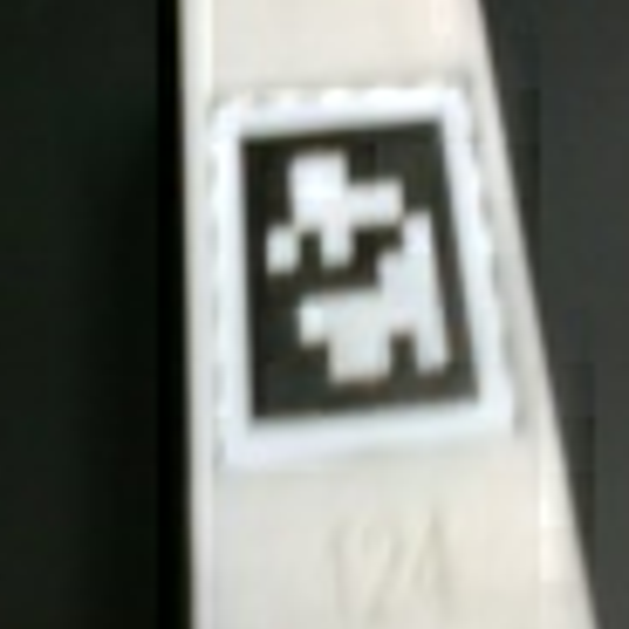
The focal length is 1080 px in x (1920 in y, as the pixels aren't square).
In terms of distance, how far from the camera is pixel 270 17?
4.29 inches

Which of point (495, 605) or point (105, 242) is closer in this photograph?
point (495, 605)

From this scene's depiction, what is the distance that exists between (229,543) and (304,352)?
0.013 m

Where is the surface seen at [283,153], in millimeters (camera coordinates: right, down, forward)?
(-3, -9, 102)

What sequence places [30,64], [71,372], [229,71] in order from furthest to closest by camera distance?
[30,64], [71,372], [229,71]

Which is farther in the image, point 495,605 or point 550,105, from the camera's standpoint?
point 550,105

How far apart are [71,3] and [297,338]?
0.253 ft

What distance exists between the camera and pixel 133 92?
5.90 inches

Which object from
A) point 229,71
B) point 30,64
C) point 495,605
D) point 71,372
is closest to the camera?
point 495,605

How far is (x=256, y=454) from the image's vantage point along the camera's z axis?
88 millimetres

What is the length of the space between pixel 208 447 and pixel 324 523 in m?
0.010

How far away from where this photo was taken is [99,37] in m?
0.154

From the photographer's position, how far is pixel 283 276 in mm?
95

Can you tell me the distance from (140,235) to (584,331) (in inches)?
2.23

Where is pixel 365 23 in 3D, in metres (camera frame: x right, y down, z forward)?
(0.005, -0.017, 0.109)

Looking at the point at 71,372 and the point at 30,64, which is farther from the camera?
the point at 30,64

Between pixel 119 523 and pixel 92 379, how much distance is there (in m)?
0.013

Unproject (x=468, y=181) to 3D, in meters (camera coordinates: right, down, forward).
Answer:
(0.014, -0.007, 0.101)

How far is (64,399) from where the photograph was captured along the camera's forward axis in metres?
0.129

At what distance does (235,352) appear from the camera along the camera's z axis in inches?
3.63

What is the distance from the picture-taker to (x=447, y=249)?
97mm

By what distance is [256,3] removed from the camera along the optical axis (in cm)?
11.0

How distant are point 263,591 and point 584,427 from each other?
0.059m
